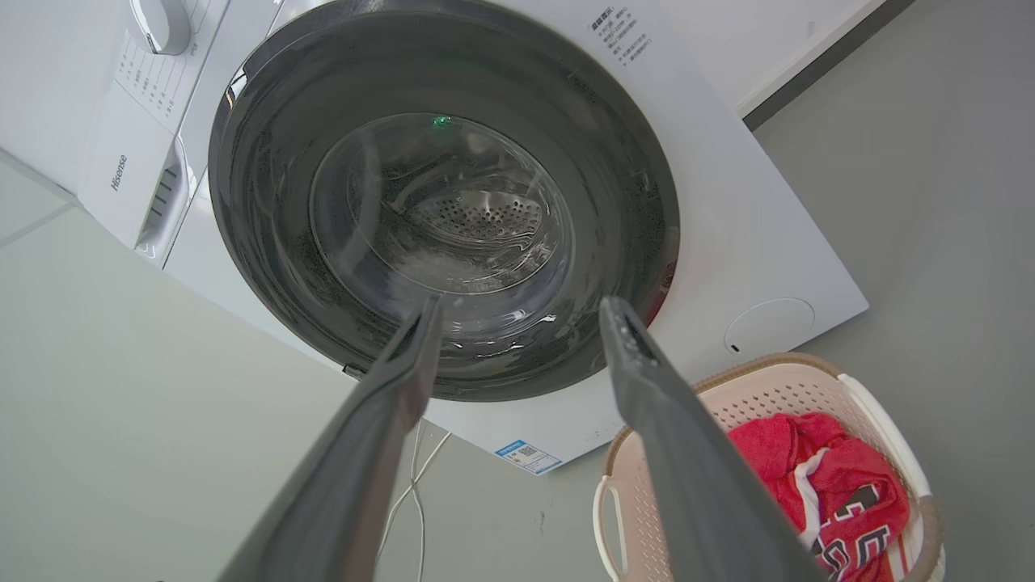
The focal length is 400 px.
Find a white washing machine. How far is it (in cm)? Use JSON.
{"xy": [368, 154], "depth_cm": 41.8}
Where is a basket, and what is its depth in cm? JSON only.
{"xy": [788, 382], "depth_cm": 44.8}
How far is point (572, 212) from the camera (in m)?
0.411
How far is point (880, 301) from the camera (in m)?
0.523
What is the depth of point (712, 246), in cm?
45.4
